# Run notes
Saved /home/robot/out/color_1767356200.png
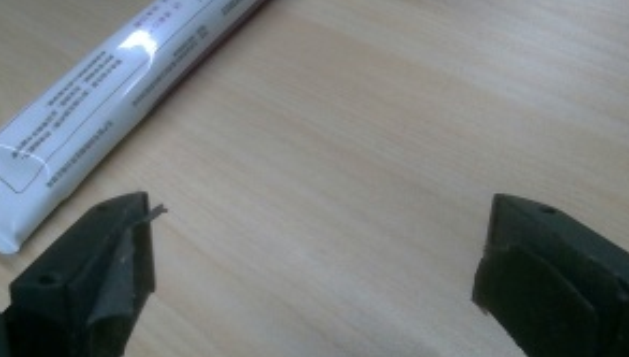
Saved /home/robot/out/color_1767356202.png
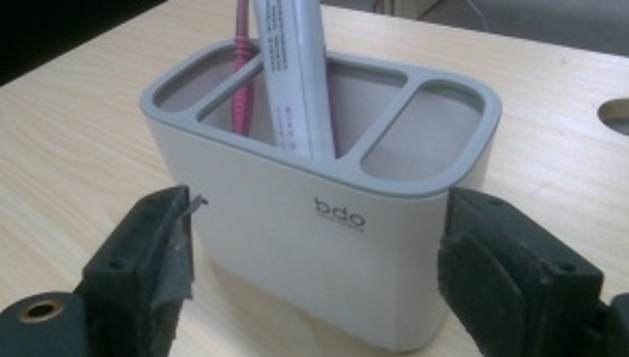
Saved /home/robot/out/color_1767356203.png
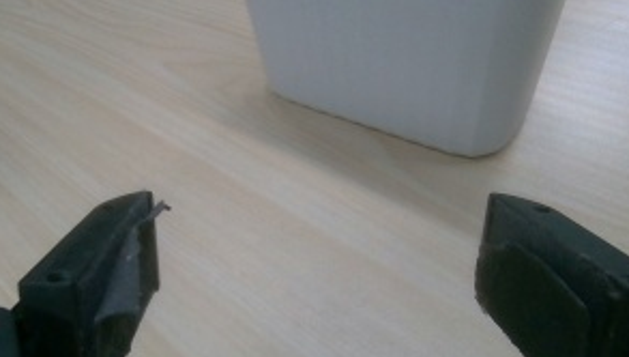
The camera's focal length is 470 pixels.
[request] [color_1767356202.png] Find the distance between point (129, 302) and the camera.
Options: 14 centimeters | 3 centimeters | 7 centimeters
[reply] 7 centimeters
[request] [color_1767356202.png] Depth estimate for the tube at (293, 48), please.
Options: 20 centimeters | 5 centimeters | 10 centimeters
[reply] 20 centimeters
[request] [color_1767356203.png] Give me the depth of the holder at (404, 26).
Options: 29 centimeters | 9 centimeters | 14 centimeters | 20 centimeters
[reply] 20 centimeters
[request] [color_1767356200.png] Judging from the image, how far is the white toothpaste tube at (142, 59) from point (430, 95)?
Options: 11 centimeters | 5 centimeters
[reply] 11 centimeters
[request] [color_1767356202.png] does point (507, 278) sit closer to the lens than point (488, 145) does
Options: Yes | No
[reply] Yes
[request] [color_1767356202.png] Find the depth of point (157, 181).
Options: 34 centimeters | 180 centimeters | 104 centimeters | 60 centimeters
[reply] 34 centimeters
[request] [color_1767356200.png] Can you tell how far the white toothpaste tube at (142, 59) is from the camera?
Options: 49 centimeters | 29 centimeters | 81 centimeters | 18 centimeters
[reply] 18 centimeters
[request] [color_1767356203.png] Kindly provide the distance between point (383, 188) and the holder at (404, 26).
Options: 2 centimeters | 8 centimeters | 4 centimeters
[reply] 8 centimeters
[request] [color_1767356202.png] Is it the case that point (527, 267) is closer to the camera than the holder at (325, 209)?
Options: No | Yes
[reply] Yes
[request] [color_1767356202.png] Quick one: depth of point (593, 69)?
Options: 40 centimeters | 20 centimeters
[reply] 40 centimeters
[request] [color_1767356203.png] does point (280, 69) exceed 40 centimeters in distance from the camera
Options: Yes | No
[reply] No
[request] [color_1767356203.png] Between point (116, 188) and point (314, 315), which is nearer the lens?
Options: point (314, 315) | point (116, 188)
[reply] point (314, 315)
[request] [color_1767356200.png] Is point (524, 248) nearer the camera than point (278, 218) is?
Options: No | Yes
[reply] Yes
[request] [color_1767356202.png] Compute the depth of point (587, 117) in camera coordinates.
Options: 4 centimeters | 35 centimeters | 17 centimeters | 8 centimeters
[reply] 35 centimeters
